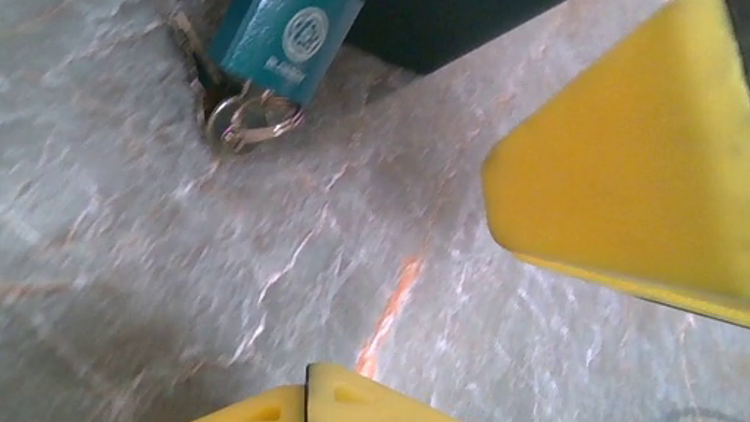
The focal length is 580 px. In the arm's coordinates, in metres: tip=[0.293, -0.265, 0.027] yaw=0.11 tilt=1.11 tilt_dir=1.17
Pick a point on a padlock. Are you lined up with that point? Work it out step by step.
Padlock: pixel (291, 15)
Where the gripper would land, going straight down: (306, 399)
Gap right in the picture ≈ -0.013 m
Gap up in the picture ≈ 0.065 m
Picture right, in the arm's axes = (cos(yaw), sin(yaw)) = (cos(0.11), sin(0.11)) = (0.994, 0.110)
Picture up, in the arm's axes = (-sin(yaw), cos(yaw)) = (-0.110, 0.994)
Move = gap right × picture right + gap up × picture up = -0.013 × (0.994, 0.110) + 0.065 × (-0.110, 0.994) = (-0.020, 0.063) m
Goal = tip + move = (0.293, -0.265) + (-0.020, 0.063) = (0.273, -0.202) m
Length of the move = √((-0.020)² + 0.063²) = 0.066 m
Lined up (within 0.02 m)? 0.066 ≥ 0.02, so no
